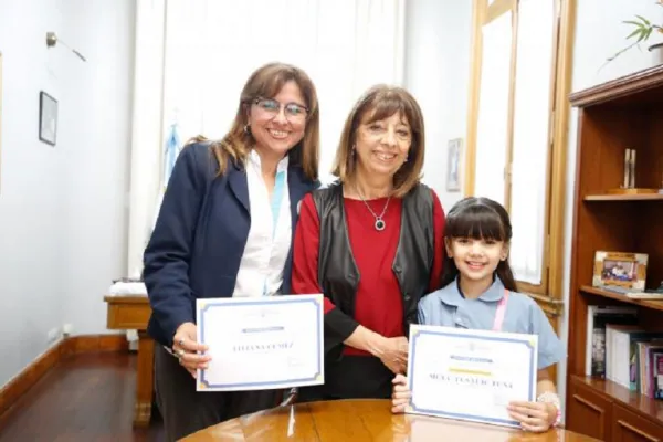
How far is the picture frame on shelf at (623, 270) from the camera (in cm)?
229.7
